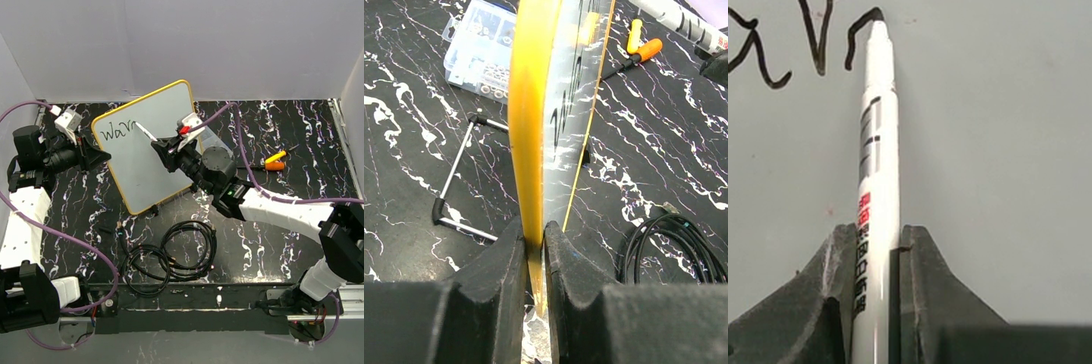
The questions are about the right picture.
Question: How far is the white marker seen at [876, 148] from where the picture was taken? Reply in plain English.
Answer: The depth of the white marker seen at [876, 148] is 150 mm.

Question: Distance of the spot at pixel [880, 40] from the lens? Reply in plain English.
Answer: The camera is separated from the spot at pixel [880, 40] by 178 mm.

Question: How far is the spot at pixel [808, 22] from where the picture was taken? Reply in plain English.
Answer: Seen from the camera, the spot at pixel [808, 22] lies at a depth of 191 mm.

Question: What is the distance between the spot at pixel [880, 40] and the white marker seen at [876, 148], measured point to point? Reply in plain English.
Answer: The estimated distance from the white marker seen at [876, 148] to the spot at pixel [880, 40] is 43 mm.

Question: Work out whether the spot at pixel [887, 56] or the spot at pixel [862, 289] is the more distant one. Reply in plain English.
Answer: Of the spot at pixel [887, 56] and the spot at pixel [862, 289], the one sitting further away is the spot at pixel [887, 56].

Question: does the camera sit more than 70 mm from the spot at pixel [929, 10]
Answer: yes

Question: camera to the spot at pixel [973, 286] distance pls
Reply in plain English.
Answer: In camera coordinates, the spot at pixel [973, 286] has a depth of 221 mm.

